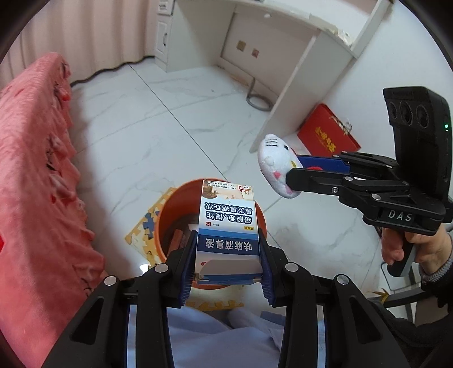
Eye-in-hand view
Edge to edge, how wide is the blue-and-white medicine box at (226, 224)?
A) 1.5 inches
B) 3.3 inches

A)

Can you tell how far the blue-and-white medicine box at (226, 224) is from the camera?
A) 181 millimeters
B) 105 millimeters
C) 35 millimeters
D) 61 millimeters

B)

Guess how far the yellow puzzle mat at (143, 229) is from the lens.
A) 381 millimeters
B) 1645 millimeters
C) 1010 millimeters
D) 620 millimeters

D)

